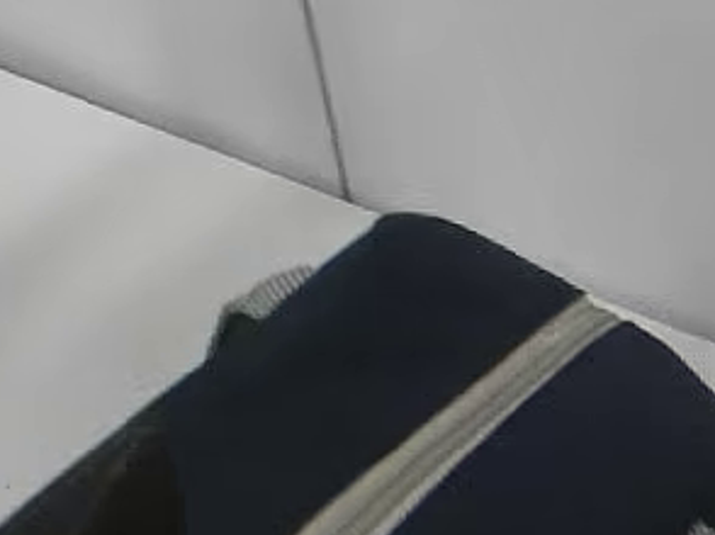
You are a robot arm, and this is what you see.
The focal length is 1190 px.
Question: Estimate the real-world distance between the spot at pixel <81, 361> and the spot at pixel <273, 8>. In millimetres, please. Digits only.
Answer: 201

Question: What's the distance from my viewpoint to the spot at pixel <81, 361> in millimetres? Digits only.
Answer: 609

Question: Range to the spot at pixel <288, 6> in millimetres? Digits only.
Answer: 603

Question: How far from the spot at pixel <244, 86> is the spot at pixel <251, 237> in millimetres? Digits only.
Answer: 88

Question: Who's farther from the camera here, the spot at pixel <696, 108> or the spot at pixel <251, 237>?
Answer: spot at pixel <251, 237>

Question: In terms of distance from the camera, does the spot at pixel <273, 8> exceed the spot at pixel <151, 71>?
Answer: no

